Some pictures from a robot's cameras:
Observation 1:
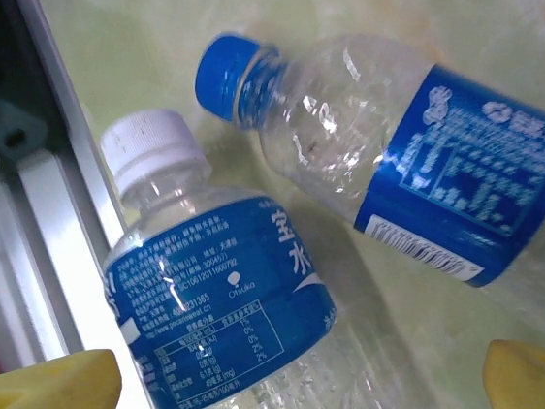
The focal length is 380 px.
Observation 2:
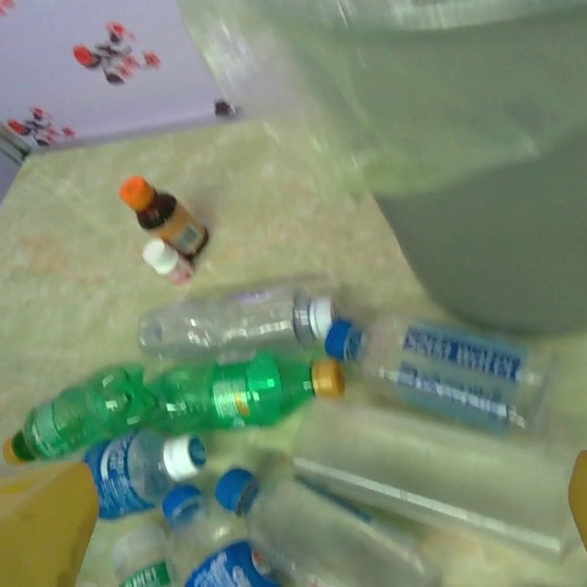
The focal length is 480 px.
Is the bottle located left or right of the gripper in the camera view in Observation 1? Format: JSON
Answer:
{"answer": "right"}
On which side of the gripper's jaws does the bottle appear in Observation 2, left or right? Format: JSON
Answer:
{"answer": "left"}
